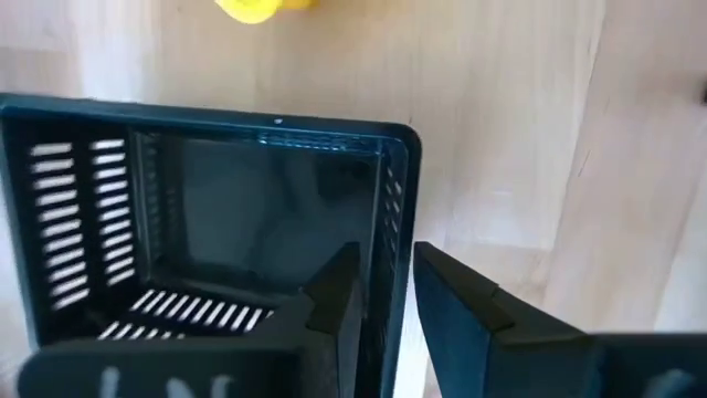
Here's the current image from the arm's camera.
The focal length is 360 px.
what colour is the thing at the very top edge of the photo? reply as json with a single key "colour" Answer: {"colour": "yellow"}
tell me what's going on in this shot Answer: a gripper with two dark fingers is reaching in from the bottom, with one finger over a dark plastic basket with slotted sides and the other just outside its right wall. the basket looks empty and sits on a light wood surface. a bit of something yellow pokes in at the top, and there's a small dark thing at the right edge.
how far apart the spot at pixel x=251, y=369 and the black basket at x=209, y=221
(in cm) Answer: 16.8 cm
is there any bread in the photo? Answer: no, there's no bread in view.
